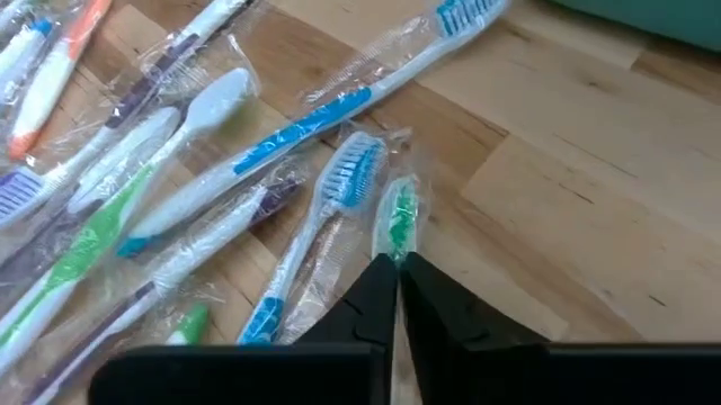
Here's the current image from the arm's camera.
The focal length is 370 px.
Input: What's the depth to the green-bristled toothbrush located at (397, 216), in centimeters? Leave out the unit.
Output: 11.9
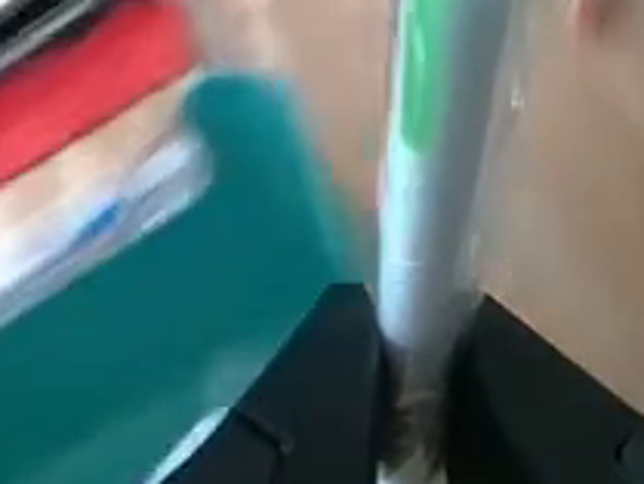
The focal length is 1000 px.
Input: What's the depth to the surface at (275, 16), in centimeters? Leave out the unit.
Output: 55.2
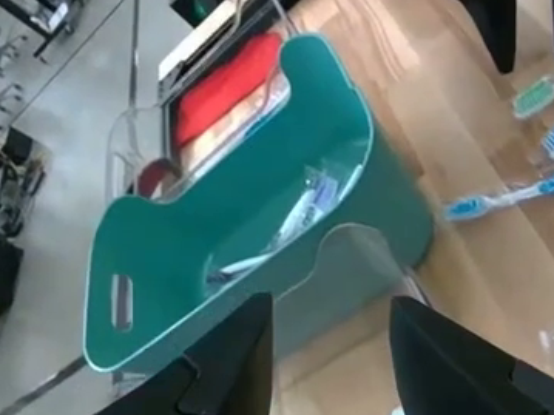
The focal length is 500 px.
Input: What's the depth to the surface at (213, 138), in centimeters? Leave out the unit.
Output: 65.0
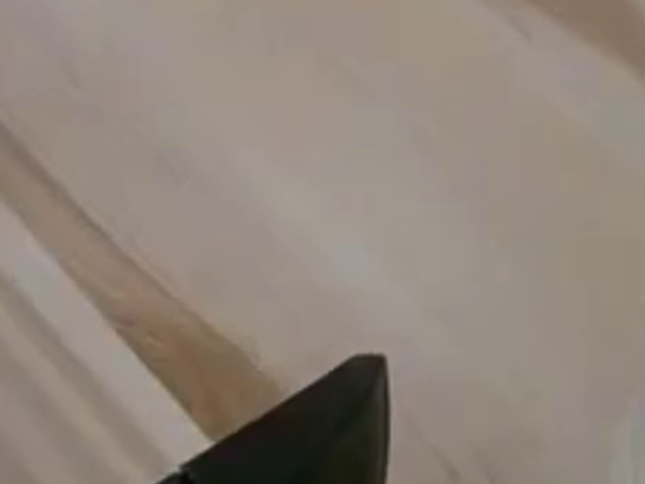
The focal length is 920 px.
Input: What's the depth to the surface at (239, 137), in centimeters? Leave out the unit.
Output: 19.2
